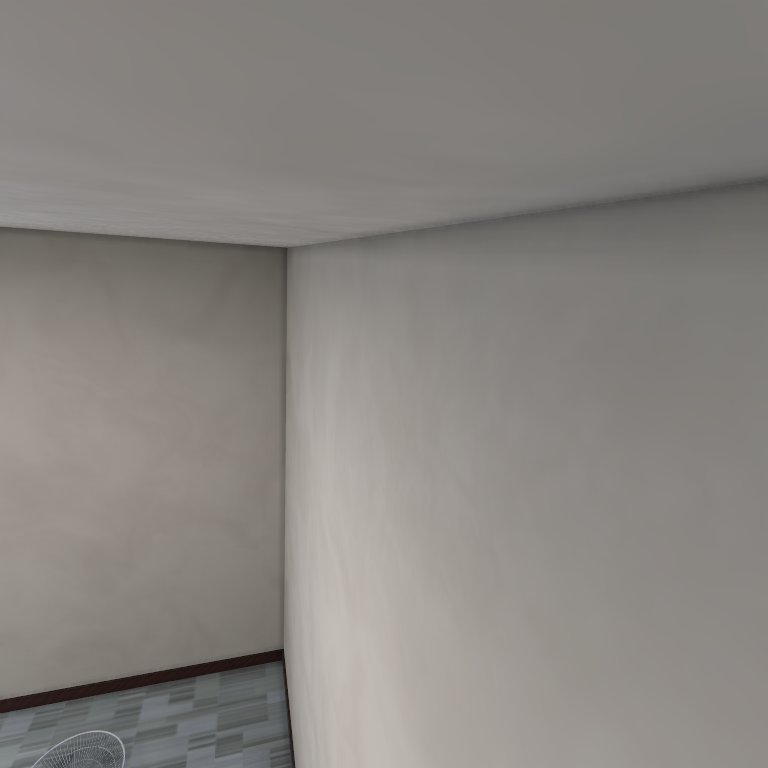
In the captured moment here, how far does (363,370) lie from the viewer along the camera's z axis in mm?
799

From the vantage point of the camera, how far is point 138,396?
219.2 centimetres

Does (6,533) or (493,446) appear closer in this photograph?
(493,446)

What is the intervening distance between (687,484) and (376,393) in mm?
533

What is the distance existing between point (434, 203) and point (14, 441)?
2530 mm

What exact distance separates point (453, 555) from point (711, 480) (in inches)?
11.70

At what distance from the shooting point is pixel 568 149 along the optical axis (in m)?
0.153

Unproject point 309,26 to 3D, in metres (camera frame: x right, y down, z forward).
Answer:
(-0.014, -0.066, 0.083)

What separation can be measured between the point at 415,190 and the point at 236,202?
194 millimetres

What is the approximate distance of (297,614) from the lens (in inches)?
78.02

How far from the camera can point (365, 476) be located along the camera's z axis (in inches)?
31.33

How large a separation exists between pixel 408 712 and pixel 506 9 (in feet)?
2.360

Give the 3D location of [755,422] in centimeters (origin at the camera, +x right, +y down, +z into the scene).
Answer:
(15.1, 1.6, 18.3)

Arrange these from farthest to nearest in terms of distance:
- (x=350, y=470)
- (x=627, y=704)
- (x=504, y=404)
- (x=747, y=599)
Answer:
(x=350, y=470), (x=504, y=404), (x=627, y=704), (x=747, y=599)

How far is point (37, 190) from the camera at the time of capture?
15.49 inches

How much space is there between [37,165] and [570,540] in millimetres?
394

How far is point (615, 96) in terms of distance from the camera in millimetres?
106

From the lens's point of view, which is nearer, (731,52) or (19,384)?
(731,52)

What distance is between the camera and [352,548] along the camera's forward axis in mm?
904

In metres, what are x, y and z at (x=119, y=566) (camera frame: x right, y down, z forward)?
(-1.405, 0.970, 2.391)

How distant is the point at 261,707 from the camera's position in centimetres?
253.5

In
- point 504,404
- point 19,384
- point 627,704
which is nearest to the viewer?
point 627,704

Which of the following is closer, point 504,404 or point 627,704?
point 627,704
